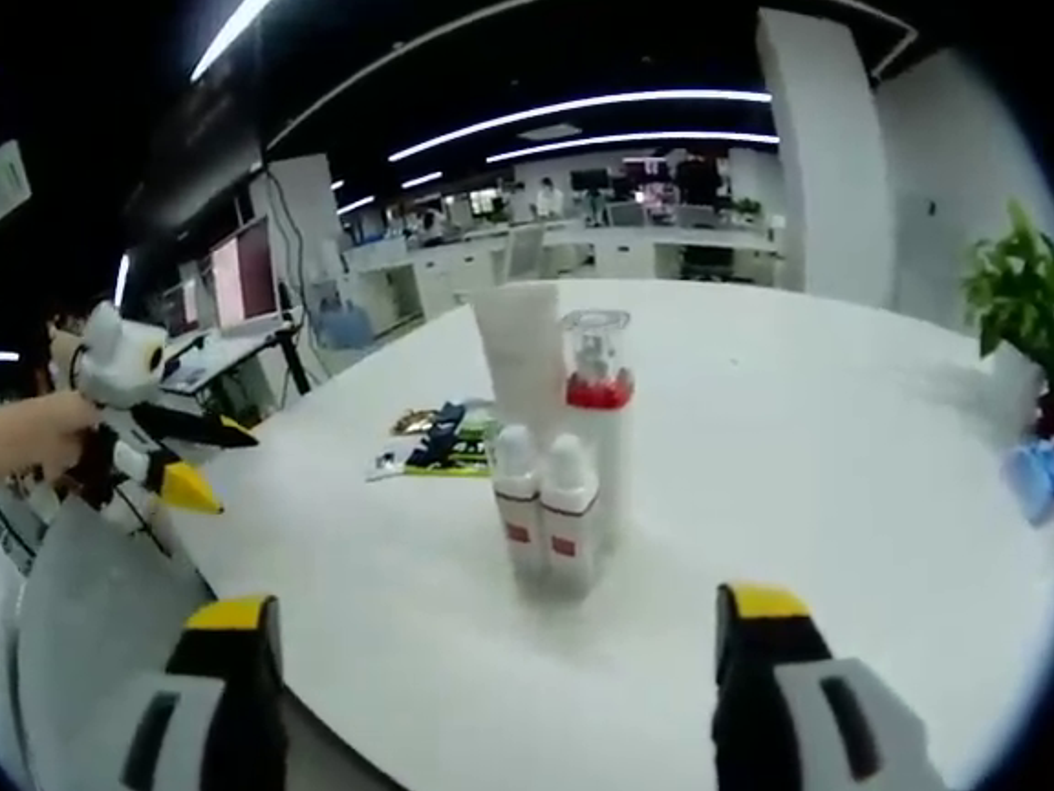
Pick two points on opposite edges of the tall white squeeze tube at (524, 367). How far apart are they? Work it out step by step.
Real size ≈ 5.1 cm
Edge pixels: (488, 371), (565, 364)
Apparent size = sqrt((565 - 488)^2 + (371 - 364)^2) = 77 px
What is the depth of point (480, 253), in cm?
259.2
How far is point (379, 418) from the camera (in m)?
0.523
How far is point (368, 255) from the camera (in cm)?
334.5
